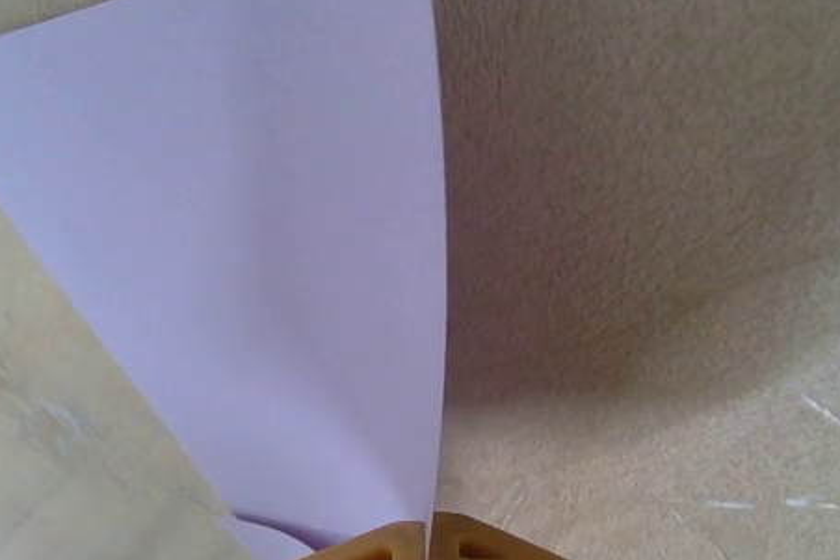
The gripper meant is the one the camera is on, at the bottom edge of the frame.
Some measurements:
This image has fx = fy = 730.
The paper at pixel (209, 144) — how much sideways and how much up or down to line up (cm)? You'd go 2.8 cm to the left and 4.8 cm up.
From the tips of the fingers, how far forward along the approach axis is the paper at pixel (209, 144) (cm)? Roughly 2.0 cm ahead of the tips.
